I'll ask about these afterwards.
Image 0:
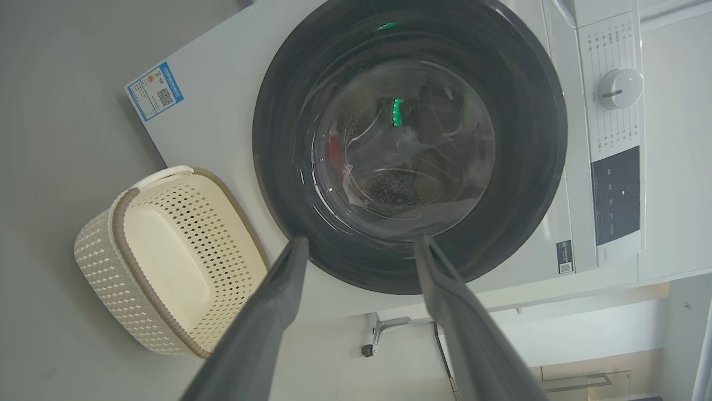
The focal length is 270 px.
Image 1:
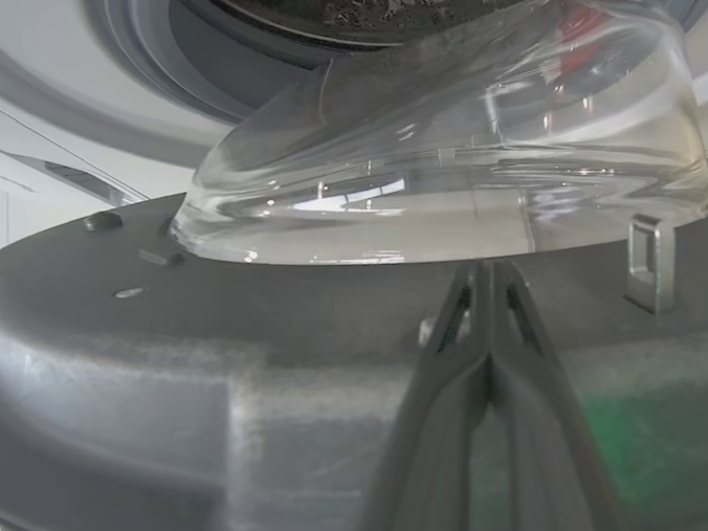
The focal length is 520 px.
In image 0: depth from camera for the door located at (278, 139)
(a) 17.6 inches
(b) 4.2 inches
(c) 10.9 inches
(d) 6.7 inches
a
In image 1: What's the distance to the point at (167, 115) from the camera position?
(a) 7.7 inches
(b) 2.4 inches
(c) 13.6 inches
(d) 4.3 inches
c
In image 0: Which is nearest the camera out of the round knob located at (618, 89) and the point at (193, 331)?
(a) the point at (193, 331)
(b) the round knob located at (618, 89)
b
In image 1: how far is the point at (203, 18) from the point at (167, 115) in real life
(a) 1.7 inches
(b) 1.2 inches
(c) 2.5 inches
c
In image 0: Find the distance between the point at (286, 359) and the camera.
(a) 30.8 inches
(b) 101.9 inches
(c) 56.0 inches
a
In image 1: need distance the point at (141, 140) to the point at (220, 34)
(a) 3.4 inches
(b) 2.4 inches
a
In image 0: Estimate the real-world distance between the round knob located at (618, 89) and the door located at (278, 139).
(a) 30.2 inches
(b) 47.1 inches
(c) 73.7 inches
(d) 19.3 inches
d
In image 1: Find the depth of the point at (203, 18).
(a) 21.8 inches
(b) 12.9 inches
b
